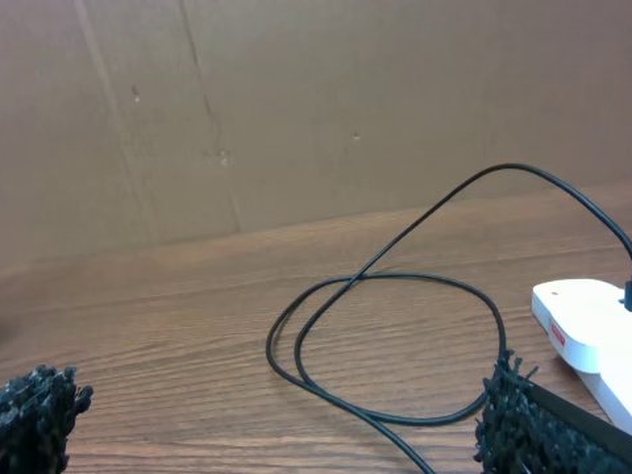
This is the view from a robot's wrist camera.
Question: I want to know how far the brown cardboard wall seen at (260, 119) is from the camera. Answer in inches.
Answer: Around 23.3 in.

Question: What margin of depth does pixel (173, 386) have over the strip seen at (616, 345) in inches?
Answer: 3.8 in farther.

Question: What's the range from the camera to pixel (437, 252) in inches?
Answer: Maybe 20.0 in.

Question: Depth to pixel (537, 129), please. Answer in inches.
Answer: It's roughly 23.0 in from the lens.

Question: What's the camera's distance to pixel (116, 254) in inches?
Answer: Maybe 26.4 in.

